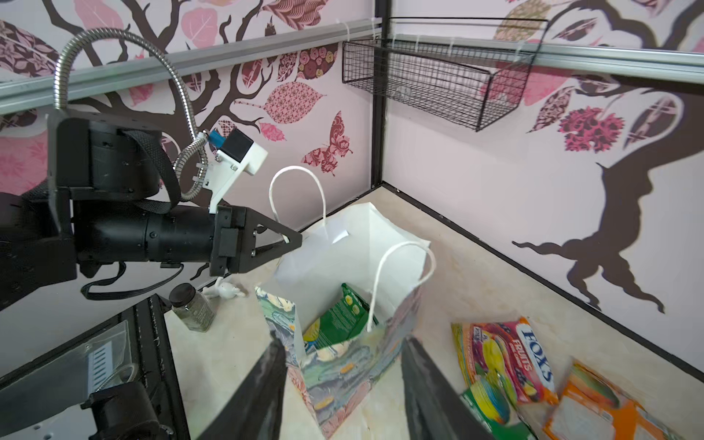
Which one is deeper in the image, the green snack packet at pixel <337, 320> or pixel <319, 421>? The green snack packet at pixel <337, 320>
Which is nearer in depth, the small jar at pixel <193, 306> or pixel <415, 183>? The small jar at pixel <193, 306>
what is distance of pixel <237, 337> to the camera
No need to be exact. 511 mm
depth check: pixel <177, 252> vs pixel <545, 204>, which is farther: Pixel <545, 204>
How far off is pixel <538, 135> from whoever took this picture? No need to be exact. 504 mm
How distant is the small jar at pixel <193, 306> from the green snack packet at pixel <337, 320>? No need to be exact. 286 mm
